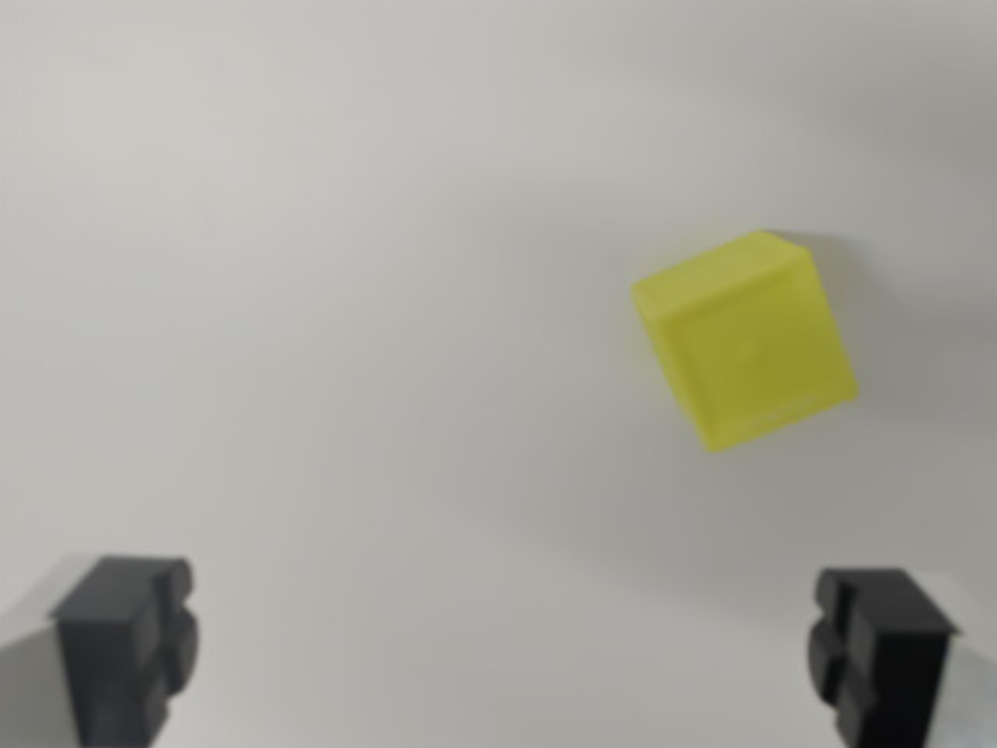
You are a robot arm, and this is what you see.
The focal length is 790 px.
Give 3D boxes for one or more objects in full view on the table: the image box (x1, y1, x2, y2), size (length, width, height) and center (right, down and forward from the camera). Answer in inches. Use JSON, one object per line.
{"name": "yellow cube", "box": [632, 232, 858, 450], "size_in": [2.4, 2.3, 1.8], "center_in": [3.4, -0.6, 11.4]}

